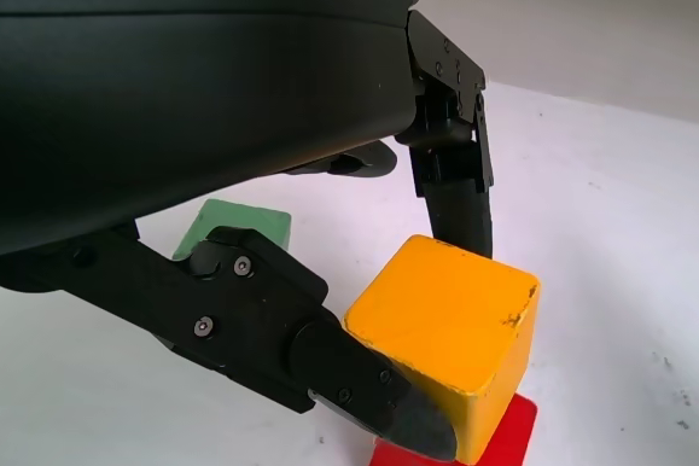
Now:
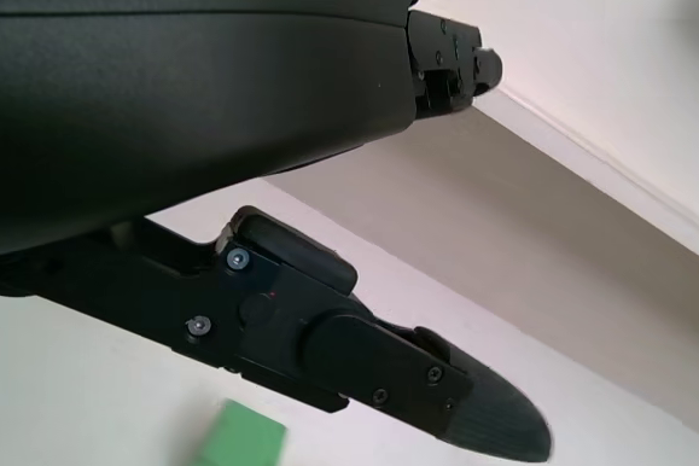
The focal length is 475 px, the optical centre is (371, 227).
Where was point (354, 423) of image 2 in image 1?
[385, 212]
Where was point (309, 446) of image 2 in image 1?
[329, 242]
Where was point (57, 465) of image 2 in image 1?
[15, 308]
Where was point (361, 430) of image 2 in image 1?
[395, 217]
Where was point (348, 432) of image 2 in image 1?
[378, 222]
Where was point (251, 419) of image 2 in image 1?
[220, 206]
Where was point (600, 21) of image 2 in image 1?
out of view
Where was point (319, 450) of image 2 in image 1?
[342, 244]
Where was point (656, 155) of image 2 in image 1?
out of view
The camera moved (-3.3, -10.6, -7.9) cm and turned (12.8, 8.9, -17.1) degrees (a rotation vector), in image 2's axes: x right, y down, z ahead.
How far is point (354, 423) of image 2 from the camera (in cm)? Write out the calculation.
In image 1: (385, 212)
Lens distortion: small
Corrected for the turn = (385, 212) rotated by (-12.8, -8.9, 17.1) degrees = (299, 312)
Shift in y = 312 − 423 = -111 px
Pixels from centre = 312 − 227 = 85 px
Depth = (focal length × move down − pixels from centre × move ahead) / shift = (475 × (-10.6) − 85 × (-7.9)) / (-111) = (-5035 − (-671.5)) / (-111) = -4363.5 / (-111) = 39.3 cm
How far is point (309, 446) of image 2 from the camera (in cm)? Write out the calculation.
In image 1: (329, 242)
Lens distortion: small
Corrected for the turn = (329, 242) rotated by (-12.8, -8.9, 17.1) degrees = (232, 326)
Shift in y = 326 − 446 = -120 px
Pixels from centre = 326 − 227 = 99 px
Depth = (focal length × move down − pixels from centre × move ahead) / shift = (475 × (-10.6) − 99 × (-7.9)) / (-120) = (-5035 − (-782.1)) / (-120) = -4252.9 / (-120) = 35.4 cm
